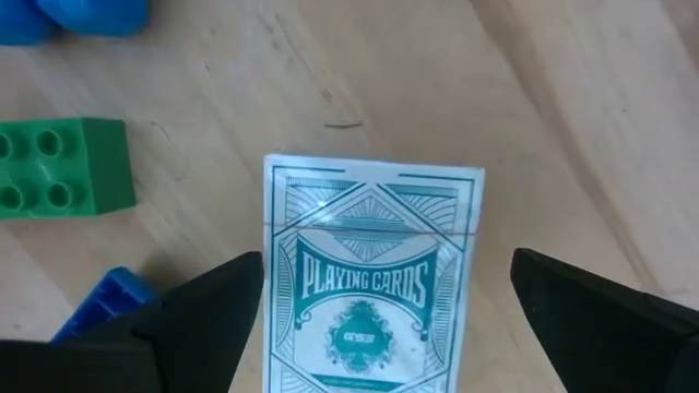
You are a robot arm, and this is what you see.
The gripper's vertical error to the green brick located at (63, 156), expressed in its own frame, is 3.1 centimeters up.
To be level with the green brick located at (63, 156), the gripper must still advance 1.1 centimeters.
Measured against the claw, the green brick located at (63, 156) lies left.
